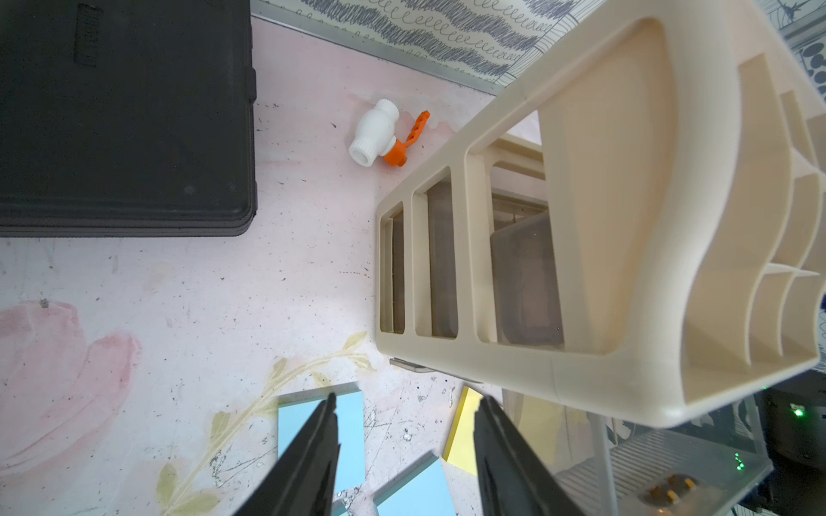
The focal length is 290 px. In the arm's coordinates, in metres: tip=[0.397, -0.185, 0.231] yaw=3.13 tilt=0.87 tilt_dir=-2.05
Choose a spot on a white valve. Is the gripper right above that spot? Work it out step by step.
White valve: pixel (375, 133)
Going straight down, the gripper lands at: (301, 365)
Offset right in the image ~ 0.049 m
Offset up in the image ~ 0.228 m
Image right, in the arm's axes = (cos(yaw), sin(yaw)) = (cos(3.13), sin(3.13)) = (-1.000, 0.012)
Image up, in the arm's axes = (-sin(yaw), cos(yaw)) = (-0.012, -1.000)
Move = offset right * image right + offset up * image up = 0.049 * (-1.000, 0.012) + 0.228 * (-0.012, -1.000) = (-0.052, -0.227) m
New position = tip + move = (0.397, -0.185) + (-0.052, -0.227) = (0.345, -0.412) m
Distance to move = sqrt((-0.052)**2 + (-0.227)**2) = 0.233 m
Lined up (within 0.02 m)? 0.233 >= 0.02, so no
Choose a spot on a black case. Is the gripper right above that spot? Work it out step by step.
Black case: pixel (125, 112)
Going straight down, the gripper lands at: (301, 365)
Offset right in the image ~ -0.140 m
Offset up in the image ~ 0.159 m
Image right, in the arm's axes = (cos(yaw), sin(yaw)) = (cos(3.13), sin(3.13)) = (-1.000, 0.012)
Image up, in the arm's axes = (-sin(yaw), cos(yaw)) = (-0.012, -1.000)
Move = offset right * image right + offset up * image up = -0.140 * (-1.000, 0.012) + 0.159 * (-0.012, -1.000) = (0.138, -0.161) m
New position = tip + move = (0.397, -0.185) + (0.138, -0.161) = (0.535, -0.346) m
Distance to move = sqrt(0.138**2 + (-0.161)**2) = 0.212 m
Lined up (within 0.02 m)? 0.212 >= 0.02, so no
